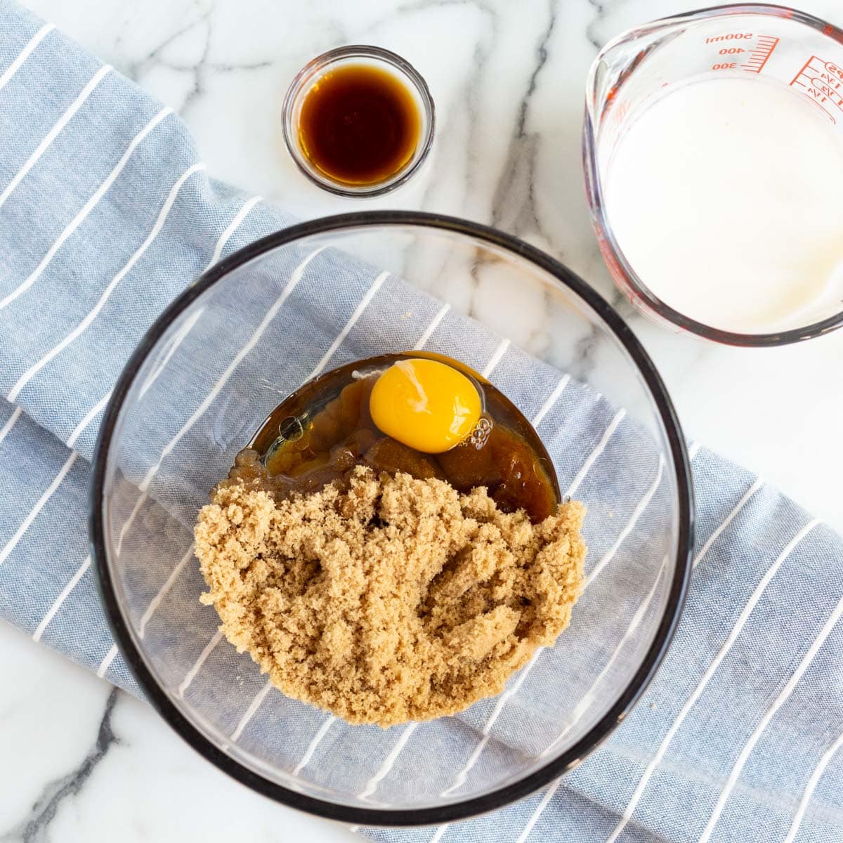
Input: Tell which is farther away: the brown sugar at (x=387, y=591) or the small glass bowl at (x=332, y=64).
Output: the small glass bowl
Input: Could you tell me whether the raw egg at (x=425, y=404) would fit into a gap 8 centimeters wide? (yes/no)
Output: yes
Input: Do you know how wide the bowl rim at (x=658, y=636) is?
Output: ~22.5 centimeters
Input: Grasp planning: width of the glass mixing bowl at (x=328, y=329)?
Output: ~24.0 centimeters
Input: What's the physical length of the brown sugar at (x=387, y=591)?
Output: ~14.1 centimeters
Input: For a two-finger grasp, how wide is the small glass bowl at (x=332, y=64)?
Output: ~6.7 centimeters
